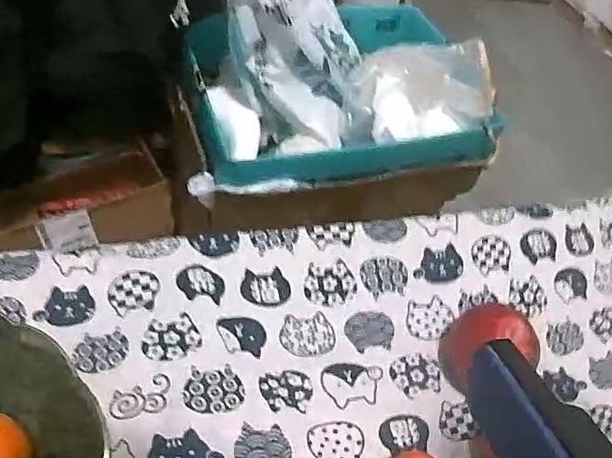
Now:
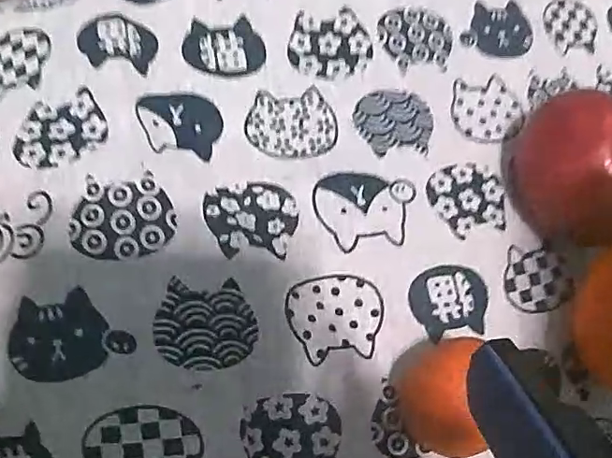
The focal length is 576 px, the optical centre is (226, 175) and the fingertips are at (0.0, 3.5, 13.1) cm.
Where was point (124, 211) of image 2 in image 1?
[216, 386]
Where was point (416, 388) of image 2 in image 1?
out of view
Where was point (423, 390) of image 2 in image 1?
out of view
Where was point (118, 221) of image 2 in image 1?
[212, 392]
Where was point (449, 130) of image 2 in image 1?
[405, 334]
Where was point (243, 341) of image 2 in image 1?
out of view
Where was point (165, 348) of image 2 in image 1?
out of view
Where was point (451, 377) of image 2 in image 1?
out of view
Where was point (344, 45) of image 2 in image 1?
[339, 284]
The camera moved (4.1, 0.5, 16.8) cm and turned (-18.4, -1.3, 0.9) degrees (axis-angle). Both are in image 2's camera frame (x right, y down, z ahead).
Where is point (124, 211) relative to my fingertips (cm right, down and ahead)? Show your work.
Same point in image 1: (216, 386)
Lens distortion: small
Corrected for the turn = (216, 386) rotated by (18.4, 1.3, -0.9) degrees = (231, 192)
Disparity in x = 231 − 124 = 107 px
Pixels from centre = 231 − 226 = 5 px
Depth = (focal length × move right − pixels from centre × move ahead) ÷ disparity = (576 × 4.1 − 5 × 16.8) ÷ 107 = (2361.6 − 84) ÷ 107 = 2277.6 ÷ 107 = 21.3 cm
Right of the camera = (x − centre x) × depth ÷ focal length = (124 − 226) × 21.3 ÷ 576 = -3.8 cm
Down from the camera = (y − centre y) × depth ÷ focal length = (211 − 175) × 21.3 ÷ 576 = 1.3 cm
From the fingertips = (right, down, depth) − fingertips = (-3.8, 1.3, 21.3) − (0.0, 3.5, 13.1) = (-3.8, -2.2, 8.2) cm
If I closed now, would that point be between the fingertips? no
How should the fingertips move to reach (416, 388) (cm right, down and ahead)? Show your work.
Same point in image 1: out of view, so can't triangulate
Estimated depth ≈ 18.1 cm
Right of the camera ≈ 6.6 cm
Down from the camera ≈ 7.3 cm
From the fingertips = (right, down, depth) − fingertips = (6.6, 7.3, 18.1) − (0.0, 3.5, 13.1) = (6.6, 3.8, 5.0) cm
If I closed now, would that point be between the fingertips? no
